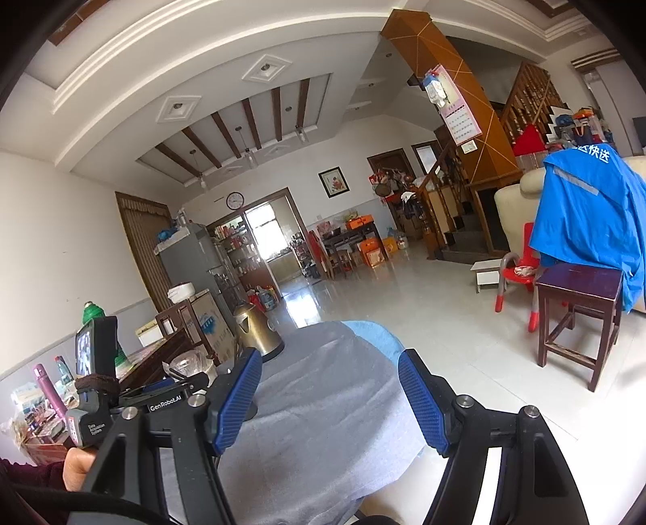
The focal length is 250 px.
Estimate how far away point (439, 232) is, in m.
3.062
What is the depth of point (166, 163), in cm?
263.1
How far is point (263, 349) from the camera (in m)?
0.861
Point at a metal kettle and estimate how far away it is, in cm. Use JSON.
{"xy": [256, 334], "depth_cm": 85.7}
